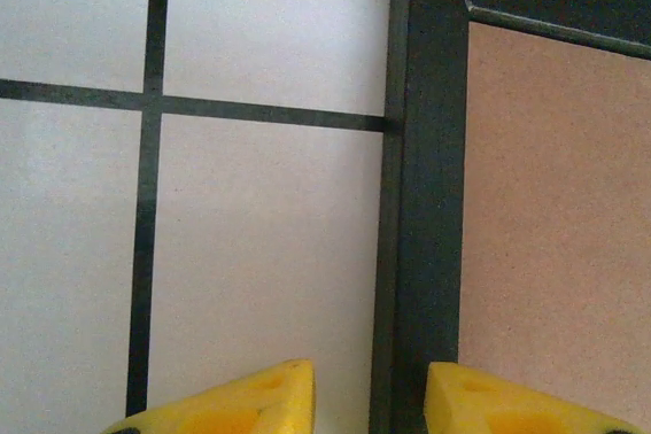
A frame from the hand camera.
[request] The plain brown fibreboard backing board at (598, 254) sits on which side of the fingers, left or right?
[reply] right
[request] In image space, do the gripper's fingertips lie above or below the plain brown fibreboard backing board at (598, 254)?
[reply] below
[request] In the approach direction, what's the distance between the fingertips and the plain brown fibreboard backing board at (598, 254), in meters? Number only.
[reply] 0.04
